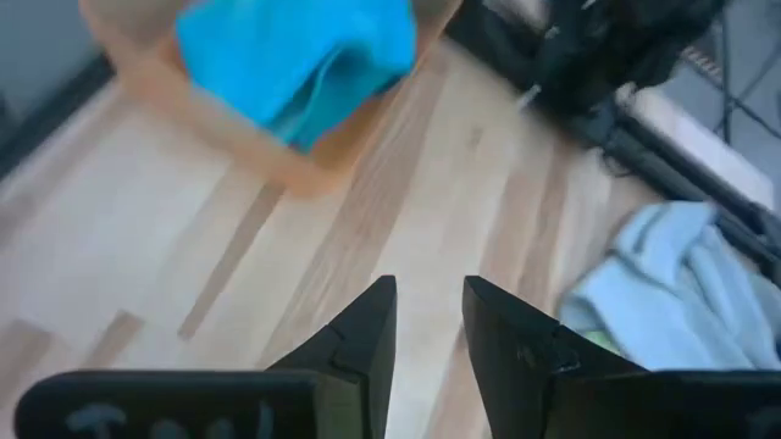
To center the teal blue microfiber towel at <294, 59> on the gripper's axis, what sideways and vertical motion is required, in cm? left: 8.1 centimeters and up: 6.6 centimeters
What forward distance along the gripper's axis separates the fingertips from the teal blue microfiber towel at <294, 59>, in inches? about 8.2 inches
